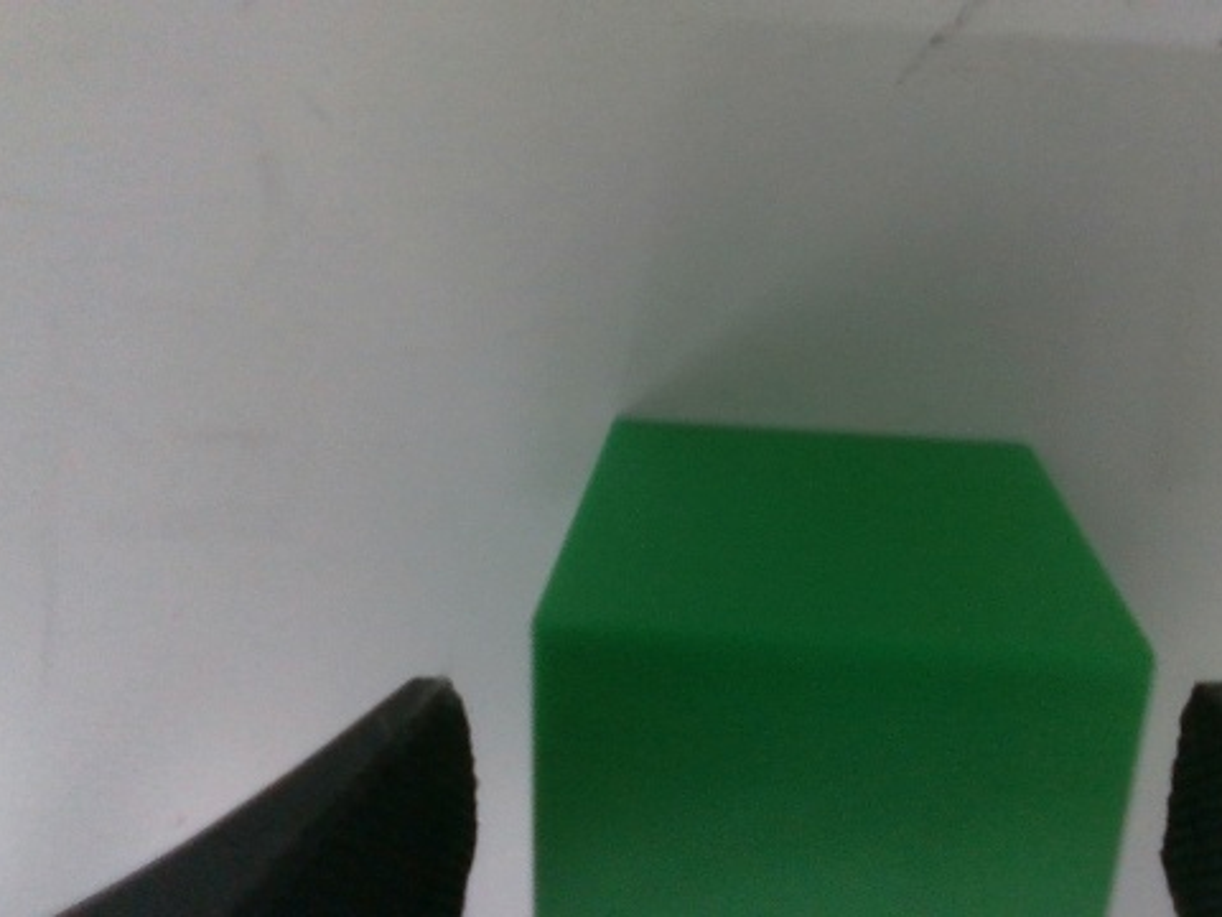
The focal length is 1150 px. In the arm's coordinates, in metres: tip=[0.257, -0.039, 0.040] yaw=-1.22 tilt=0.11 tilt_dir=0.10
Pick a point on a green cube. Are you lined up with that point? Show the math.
Green cube: at (846, 663)
Where the gripper would land: (818, 774)
Gap right in the picture ≈ 0.001 m
Gap up in the picture ≈ 0.022 m
Picture right, in the arm's axes = (cos(yaw), sin(yaw)) = (cos(-1.22), sin(-1.22)) = (0.344, -0.939)
Picture up, in the arm's axes = (-sin(yaw), cos(yaw)) = (0.939, 0.344)
Move = gap right × picture right + gap up × picture up = 0.001 × (0.344, -0.939) + 0.022 × (0.939, 0.344) = (0.021, 0.007) m
Goal = tip + move = (0.257, -0.039) + (0.021, 0.007) = (0.278, -0.032) m
Length of the move = √(0.021² + 0.007²) = 0.022 m
Lined up (within 0.02 m)? 0.022 ≥ 0.02, so no
